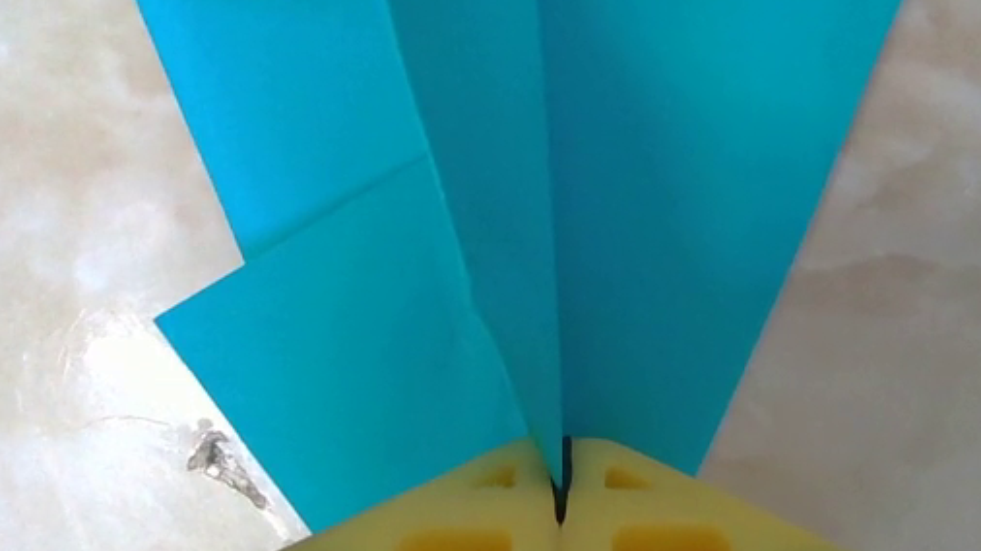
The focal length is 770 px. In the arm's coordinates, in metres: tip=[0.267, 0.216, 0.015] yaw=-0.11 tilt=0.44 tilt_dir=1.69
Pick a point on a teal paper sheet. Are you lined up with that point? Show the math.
Teal paper sheet: pixel (516, 0)
Spot straight below the gripper: (568, 461)
Error right in the image ≈ -0.006 m
Error up in the image ≈ 0.059 m
Image right, in the arm's axes = (cos(yaw), sin(yaw)) = (cos(-0.11), sin(-0.11)) = (0.994, -0.110)
Image up, in the arm's axes = (-sin(yaw), cos(yaw)) = (0.110, 0.994)
Move = error right × image right + error up × image up = -0.006 × (0.994, -0.110) + 0.059 × (0.110, 0.994) = (0.001, 0.059) m
Target = tip + move = (0.267, 0.216) + (0.001, 0.059) = (0.268, 0.275) m
Length of the move = √(0.001² + 0.059²) = 0.059 m
Lined up (within 0.02 m)? 0.059 ≥ 0.02, so no
